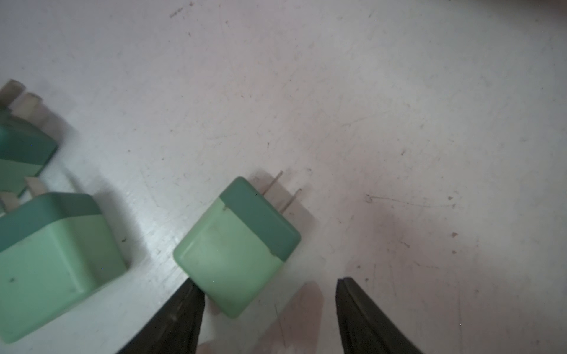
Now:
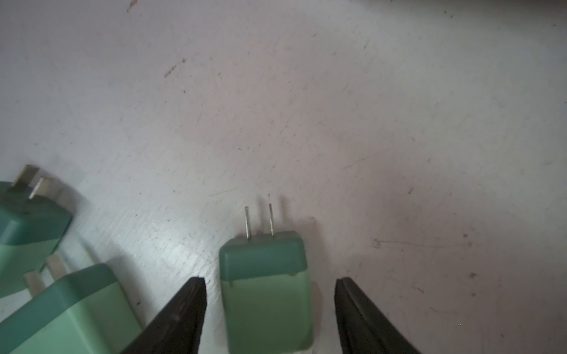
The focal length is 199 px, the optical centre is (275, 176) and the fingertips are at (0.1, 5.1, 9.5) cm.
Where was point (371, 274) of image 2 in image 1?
[362, 226]
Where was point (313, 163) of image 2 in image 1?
[314, 118]
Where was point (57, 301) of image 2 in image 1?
[38, 215]
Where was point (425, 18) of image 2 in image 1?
out of view
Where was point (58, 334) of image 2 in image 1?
[35, 250]
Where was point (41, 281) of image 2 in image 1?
[19, 203]
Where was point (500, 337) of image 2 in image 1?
[475, 292]
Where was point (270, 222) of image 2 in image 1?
[269, 177]
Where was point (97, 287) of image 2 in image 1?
[82, 212]
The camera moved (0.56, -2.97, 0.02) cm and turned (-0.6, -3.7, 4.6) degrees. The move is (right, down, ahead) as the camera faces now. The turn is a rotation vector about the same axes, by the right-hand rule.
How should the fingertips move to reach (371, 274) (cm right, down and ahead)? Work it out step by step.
In image 1: (362, 226)
Lens distortion: small
Without the rotation = (362, 226) rotated by (0.6, 3.7, -4.6) degrees = (381, 217)
Disparity in y = 217 - 274 = -57 px
Pixels from centre = 217 - 176 = 41 px
Depth = (focal length · move down - pixels from centre · move ahead) / disparity = (199 · (-2.97) - 41 · 0.02) / (-57) = (-591.03 - 0.82) / (-57) = -591.85 / (-57) = 10.4 cm
Right of the camera ≈ 5.0 cm
Down from the camera ≈ 4.8 cm
Offset = (right, down, depth) - fingertips = (5.0, 4.8, 10.4) - (0.1, 5.1, 9.5) = (4.9, -0.3, 0.9) cm
Would the fingertips close on that exact spot? maybe
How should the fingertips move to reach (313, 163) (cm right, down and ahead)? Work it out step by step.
In image 1: (314, 118)
Lens distortion: small
Without the rotation = (314, 118) rotated by (0.6, 3.7, -4.6) degrees = (323, 111)
Disparity in y = 111 - 163 = -52 px
Pixels from centre = 111 - 176 = -65 px
Depth = (focal length · move down - pixels from centre · move ahead) / disparity = (199 · (-2.97) - (-65) · 0.02) / (-52) = (-591.03 - (-1.3)) / (-52) = -589.73 / (-52) = 11.3 cm
Right of the camera = (x - centre x) · depth / focal length = (313 - 275) · 11.3 / 199 = 2.2 cm
Down from the camera = (y - centre y) · depth / focal length = (163 - 176) · 11.3 / 199 = -0.7 cm
Offset = (right, down, depth) - fingertips = (2.2, -0.7, 11.3) - (0.1, 5.1, 9.5) = (2.1, -5.8, 1.8) cm
Would the fingertips close on that exact spot? no
